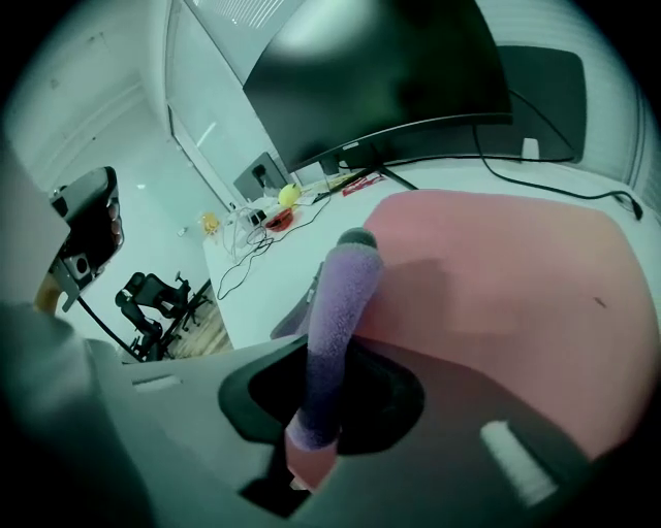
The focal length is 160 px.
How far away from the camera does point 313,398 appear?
0.242ft

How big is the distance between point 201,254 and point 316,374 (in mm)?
3416

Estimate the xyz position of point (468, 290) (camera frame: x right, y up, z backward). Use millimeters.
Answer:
(139, -30, -124)

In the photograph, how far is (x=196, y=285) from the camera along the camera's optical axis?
8.336 feet

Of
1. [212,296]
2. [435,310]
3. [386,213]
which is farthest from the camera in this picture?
[212,296]

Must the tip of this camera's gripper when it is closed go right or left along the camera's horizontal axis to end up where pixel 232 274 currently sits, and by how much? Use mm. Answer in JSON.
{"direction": "left", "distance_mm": 267}

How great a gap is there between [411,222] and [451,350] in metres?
0.183

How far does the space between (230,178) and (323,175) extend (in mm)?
1265

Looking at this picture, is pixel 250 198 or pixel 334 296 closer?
pixel 334 296

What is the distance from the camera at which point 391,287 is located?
170 millimetres

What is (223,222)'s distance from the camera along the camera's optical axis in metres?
0.769

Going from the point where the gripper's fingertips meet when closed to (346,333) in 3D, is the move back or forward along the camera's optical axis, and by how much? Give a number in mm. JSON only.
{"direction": "back", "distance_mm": 28}

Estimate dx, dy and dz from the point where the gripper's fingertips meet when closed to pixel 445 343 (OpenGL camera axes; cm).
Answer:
(10.8, -1.9, -0.1)

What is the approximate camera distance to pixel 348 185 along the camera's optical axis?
0.446 metres

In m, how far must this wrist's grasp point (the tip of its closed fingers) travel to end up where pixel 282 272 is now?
0.215

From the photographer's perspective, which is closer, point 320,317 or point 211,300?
point 320,317

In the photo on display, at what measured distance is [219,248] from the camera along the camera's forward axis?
0.734m

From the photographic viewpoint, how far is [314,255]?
0.964 ft

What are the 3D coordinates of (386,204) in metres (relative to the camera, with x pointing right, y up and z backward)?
(0.113, 0.108, -0.286)

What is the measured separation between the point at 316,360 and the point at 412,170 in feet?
1.530

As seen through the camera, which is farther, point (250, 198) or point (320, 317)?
point (250, 198)

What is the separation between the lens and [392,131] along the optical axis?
24.7 centimetres

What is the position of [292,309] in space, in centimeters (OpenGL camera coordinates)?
(-5.2, -7.2, -21.8)

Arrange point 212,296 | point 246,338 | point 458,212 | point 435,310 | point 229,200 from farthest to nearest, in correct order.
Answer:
point 212,296 → point 229,200 → point 246,338 → point 458,212 → point 435,310

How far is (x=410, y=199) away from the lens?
0.861 feet

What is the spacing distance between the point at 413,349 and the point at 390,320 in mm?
36

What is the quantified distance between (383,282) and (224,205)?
3.235 m
